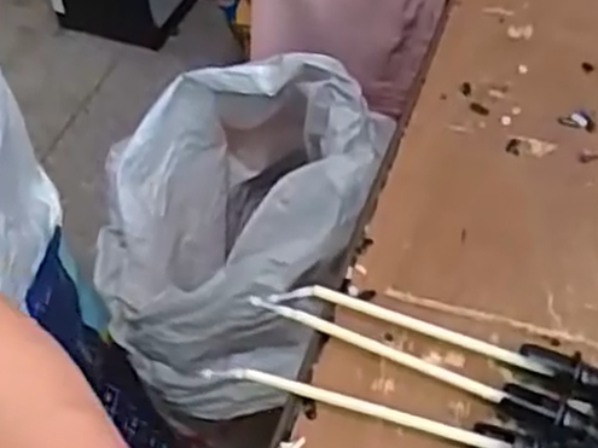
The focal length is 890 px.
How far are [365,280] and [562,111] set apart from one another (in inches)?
7.82

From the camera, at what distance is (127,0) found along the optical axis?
1.55m

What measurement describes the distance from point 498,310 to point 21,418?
0.28 m

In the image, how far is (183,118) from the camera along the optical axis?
86.0cm

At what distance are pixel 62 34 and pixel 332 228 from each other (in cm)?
113.1

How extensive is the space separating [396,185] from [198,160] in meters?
0.40

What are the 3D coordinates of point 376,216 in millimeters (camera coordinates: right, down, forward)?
(47, -5, 547)

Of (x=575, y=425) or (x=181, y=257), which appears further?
(x=181, y=257)

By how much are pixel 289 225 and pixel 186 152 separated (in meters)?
0.19

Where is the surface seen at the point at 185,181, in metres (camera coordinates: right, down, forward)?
(-0.120, -0.045, 0.926)

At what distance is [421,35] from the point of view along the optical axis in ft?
2.98

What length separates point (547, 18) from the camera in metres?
0.67

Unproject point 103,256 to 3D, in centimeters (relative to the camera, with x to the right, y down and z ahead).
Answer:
(-21.5, 3.6, 96.2)

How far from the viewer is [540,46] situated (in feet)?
2.15

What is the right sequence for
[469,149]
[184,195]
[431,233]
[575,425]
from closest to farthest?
1. [575,425]
2. [431,233]
3. [469,149]
4. [184,195]

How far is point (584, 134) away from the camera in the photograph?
0.59 meters

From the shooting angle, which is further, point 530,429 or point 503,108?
point 503,108

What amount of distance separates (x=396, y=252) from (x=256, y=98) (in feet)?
1.17

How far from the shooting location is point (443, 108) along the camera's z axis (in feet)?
2.01

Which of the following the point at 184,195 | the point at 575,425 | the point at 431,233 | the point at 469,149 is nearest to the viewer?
the point at 575,425

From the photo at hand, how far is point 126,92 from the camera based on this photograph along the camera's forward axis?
5.196ft

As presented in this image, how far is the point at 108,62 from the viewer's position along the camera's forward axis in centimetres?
164.0
